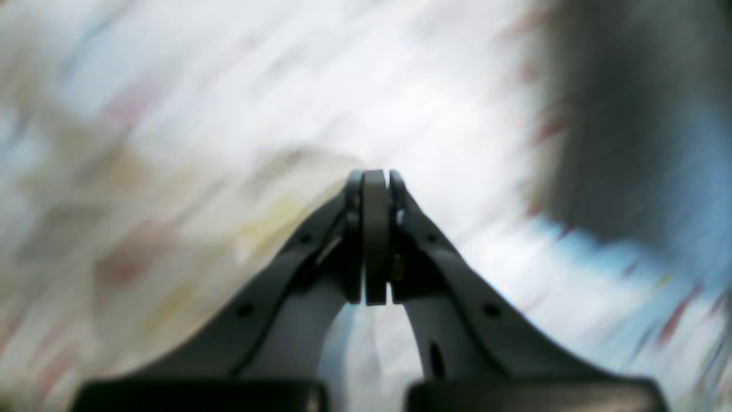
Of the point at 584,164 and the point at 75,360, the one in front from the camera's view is the point at 75,360.
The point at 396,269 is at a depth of 9.8 centimetres.
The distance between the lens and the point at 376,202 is 9.9 centimetres.
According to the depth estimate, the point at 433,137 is 11.8 centimetres from the camera.
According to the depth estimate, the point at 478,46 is 11.7 centimetres from the camera.
